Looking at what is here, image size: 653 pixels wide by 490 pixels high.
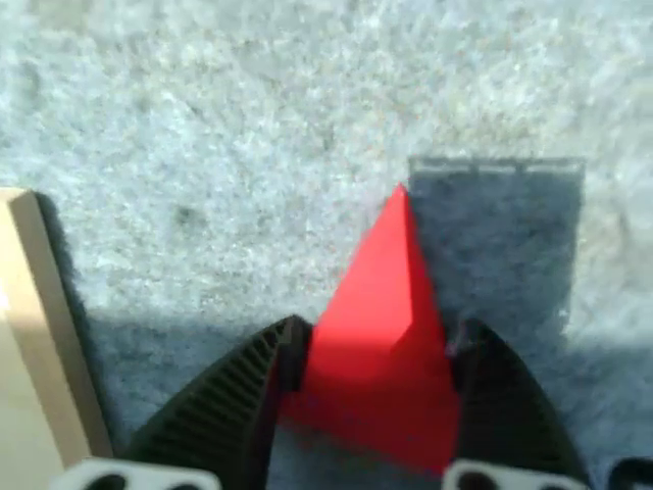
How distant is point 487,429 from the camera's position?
85mm

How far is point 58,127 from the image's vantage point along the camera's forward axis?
96 mm

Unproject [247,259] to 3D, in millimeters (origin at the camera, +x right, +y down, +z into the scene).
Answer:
(-22, 3, 109)

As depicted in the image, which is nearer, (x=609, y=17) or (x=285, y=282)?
(x=609, y=17)

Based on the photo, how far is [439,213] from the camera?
103 mm

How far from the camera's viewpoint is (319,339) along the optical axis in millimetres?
108

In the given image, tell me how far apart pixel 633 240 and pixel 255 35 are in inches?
3.67

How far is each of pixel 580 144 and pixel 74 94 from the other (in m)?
0.104

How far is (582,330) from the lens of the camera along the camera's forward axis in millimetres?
116

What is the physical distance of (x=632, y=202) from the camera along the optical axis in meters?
0.101

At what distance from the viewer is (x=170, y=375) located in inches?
4.91

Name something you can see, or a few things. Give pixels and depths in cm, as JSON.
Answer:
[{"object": "red triangle", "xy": [384, 327], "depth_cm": 10.2}]

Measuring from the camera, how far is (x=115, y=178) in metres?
0.101

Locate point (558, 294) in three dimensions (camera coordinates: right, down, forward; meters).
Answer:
(0.053, 0.012, 0.112)

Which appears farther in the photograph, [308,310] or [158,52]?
[308,310]

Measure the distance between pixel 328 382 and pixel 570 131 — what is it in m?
0.077

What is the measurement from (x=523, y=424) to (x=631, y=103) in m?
0.067
